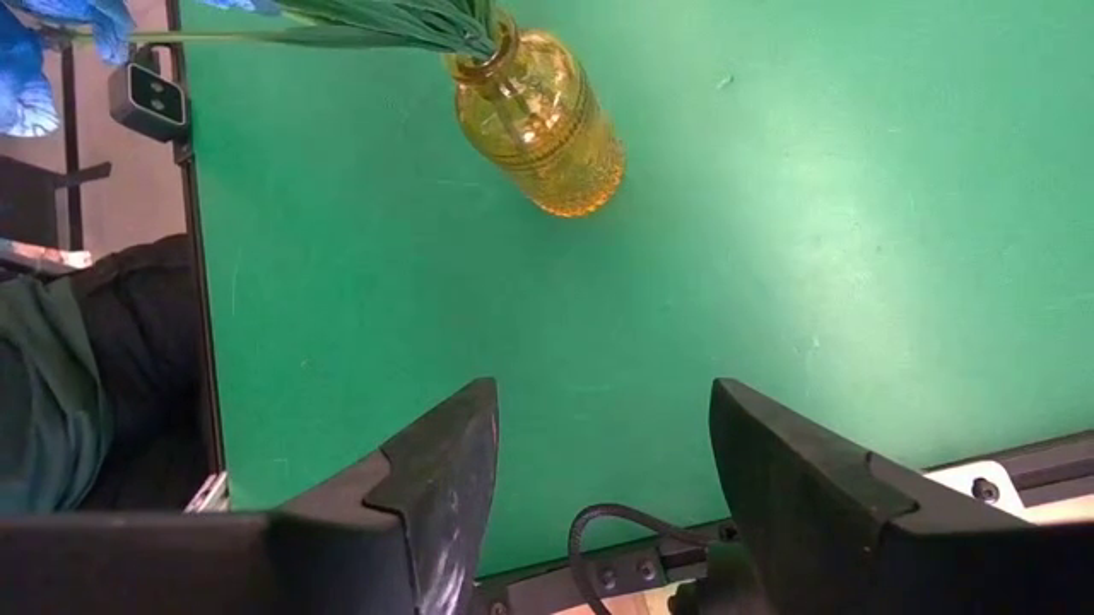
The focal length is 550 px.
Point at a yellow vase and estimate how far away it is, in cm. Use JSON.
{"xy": [534, 120], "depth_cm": 23.0}
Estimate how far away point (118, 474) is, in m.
0.64
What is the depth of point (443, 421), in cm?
8.4
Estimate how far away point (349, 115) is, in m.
0.44
